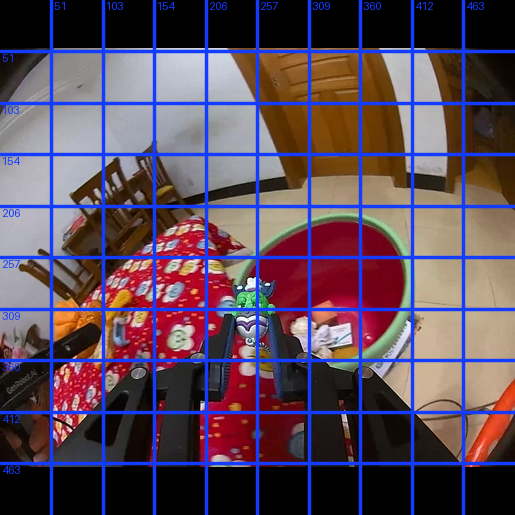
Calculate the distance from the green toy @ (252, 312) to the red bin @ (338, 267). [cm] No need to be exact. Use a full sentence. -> A string stretched from the green toy @ (252, 312) to the red bin @ (338, 267) would measure 29 centimeters.
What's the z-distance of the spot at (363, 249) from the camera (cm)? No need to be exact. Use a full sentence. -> Judging by eye, the spot at (363, 249) is 28 centimeters from the camera.
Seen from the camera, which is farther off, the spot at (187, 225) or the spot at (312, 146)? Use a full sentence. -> Between the spot at (312, 146) and the spot at (187, 225), the one that lies farther from the camera is the spot at (312, 146).
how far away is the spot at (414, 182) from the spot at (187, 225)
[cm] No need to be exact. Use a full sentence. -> The distance separating the spot at (187, 225) and the spot at (414, 182) is roughly 151 centimeters.
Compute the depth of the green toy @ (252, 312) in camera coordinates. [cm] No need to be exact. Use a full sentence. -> The camera sees the green toy @ (252, 312) at a depth of 12 centimeters.
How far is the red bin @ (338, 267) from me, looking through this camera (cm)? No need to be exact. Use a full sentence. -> The red bin @ (338, 267) appears at a camera distance of 36 centimeters.
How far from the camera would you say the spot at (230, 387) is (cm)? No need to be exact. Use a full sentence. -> The depth at the spot at (230, 387) is 15 centimeters.
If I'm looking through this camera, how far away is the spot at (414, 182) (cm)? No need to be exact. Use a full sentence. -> The spot at (414, 182) has a depth from the camera of 98 centimeters.
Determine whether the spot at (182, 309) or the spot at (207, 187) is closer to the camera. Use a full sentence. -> Between the spot at (182, 309) and the spot at (207, 187), the lens is nearest to the spot at (182, 309).
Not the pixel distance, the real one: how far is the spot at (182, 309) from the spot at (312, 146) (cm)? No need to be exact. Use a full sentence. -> The straight-line distance between the spot at (182, 309) and the spot at (312, 146) is 166 centimeters.
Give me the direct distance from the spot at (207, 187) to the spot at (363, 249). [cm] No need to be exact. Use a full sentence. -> Going straight from the spot at (207, 187) to the spot at (363, 249) covers 202 centimeters.
